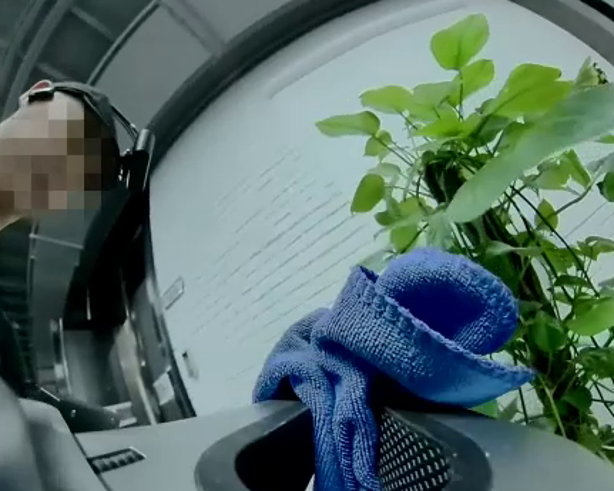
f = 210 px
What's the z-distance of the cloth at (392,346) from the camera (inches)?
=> 3in
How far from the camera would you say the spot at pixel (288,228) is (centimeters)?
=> 104cm
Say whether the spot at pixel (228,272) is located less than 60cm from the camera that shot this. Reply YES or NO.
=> NO
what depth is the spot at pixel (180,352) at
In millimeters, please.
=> 1242mm
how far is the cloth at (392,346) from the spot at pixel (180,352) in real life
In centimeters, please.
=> 159cm
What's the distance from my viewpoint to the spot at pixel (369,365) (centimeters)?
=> 8cm
